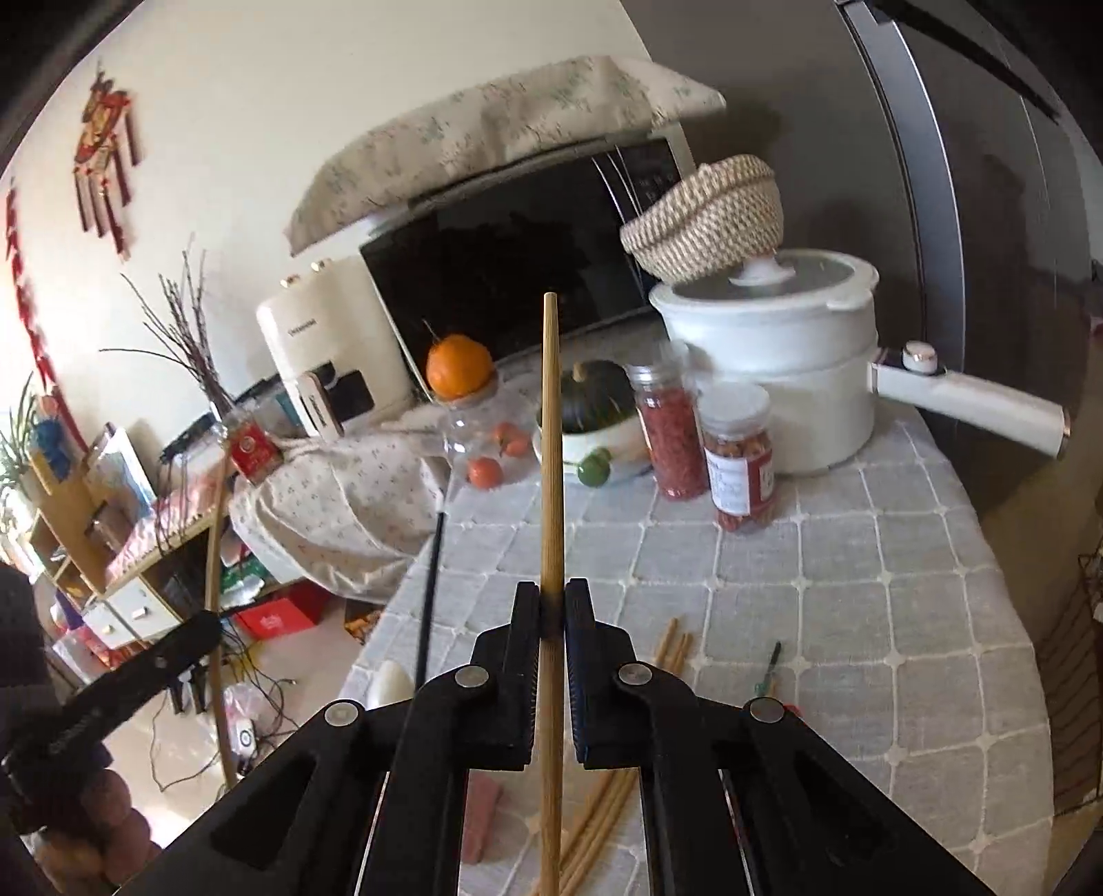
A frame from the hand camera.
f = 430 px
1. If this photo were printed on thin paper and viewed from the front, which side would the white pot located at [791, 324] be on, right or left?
Right.
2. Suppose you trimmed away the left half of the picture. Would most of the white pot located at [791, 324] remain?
Yes.
